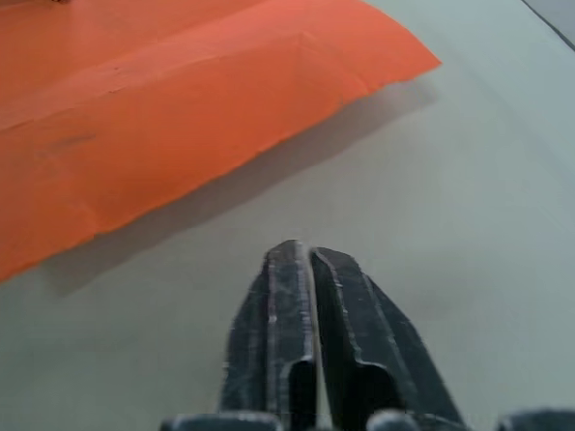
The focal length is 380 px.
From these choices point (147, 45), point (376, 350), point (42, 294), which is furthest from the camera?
point (147, 45)

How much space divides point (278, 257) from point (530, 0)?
7.63 inches

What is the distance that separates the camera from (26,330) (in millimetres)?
98

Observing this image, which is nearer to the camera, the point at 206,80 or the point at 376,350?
the point at 376,350

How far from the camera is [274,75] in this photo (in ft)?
0.45

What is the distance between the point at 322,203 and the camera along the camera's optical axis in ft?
0.41

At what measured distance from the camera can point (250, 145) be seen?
12.3 centimetres

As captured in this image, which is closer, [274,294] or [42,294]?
[274,294]

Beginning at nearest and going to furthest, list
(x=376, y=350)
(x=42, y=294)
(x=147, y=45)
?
1. (x=376, y=350)
2. (x=42, y=294)
3. (x=147, y=45)

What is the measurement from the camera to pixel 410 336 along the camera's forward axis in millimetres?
67

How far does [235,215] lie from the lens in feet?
0.38

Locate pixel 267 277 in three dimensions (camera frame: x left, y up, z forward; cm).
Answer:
(0.4, -1.3, 7.9)

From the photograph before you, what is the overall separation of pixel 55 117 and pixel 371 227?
0.358ft

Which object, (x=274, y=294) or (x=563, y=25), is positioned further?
(x=563, y=25)

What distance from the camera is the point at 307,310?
0.07m

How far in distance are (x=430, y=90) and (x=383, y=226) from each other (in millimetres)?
66

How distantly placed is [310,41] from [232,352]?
12.1 cm

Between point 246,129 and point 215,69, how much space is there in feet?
0.10

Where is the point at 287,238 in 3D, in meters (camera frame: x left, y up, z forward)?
(0.000, -0.007, 0.116)

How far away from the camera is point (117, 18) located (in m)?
0.14

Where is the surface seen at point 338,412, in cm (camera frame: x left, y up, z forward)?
(-0.9, -3.4, 6.5)

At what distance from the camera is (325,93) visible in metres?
0.13

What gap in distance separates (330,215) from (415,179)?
36 mm
